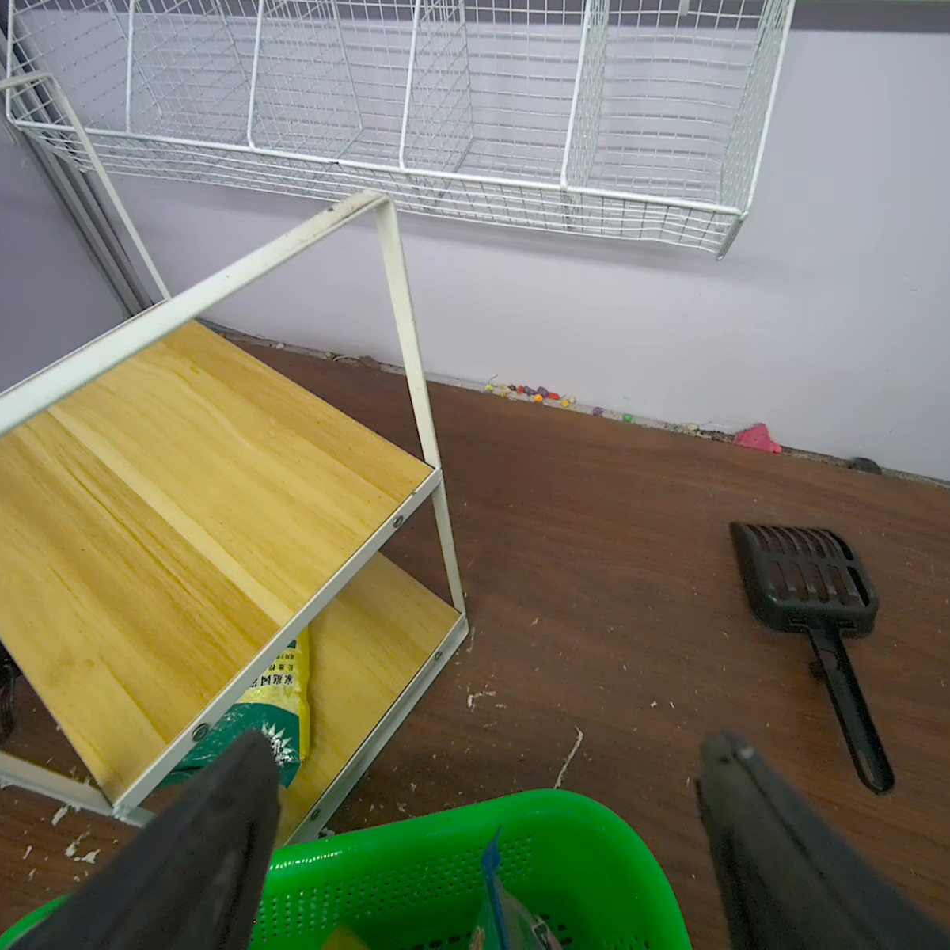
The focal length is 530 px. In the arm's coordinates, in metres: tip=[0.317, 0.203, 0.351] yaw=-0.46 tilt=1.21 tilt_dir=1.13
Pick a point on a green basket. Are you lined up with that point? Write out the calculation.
Green basket: at (541, 804)
Spot straight below the gripper: (501, 929)
Offset right in the image ~ 0.024 m
Offset up in the image ~ 0.046 m
Image right, in the arm's axes = (cos(yaw), sin(yaw)) = (cos(-0.46), sin(-0.46)) = (0.896, -0.444)
Image up, in the arm's axes = (-sin(yaw), cos(yaw)) = (0.444, 0.896)
Move = offset right * image right + offset up * image up = 0.024 * (0.896, -0.444) + 0.046 * (0.444, 0.896) = (0.042, 0.031) m
Goal = tip + move = (0.317, 0.203) + (0.042, 0.031) = (0.359, 0.234) m
Distance to move = sqrt(0.042**2 + 0.031**2) = 0.052 m
Lined up (within 0.02 m)? 0.052 >= 0.02, so no
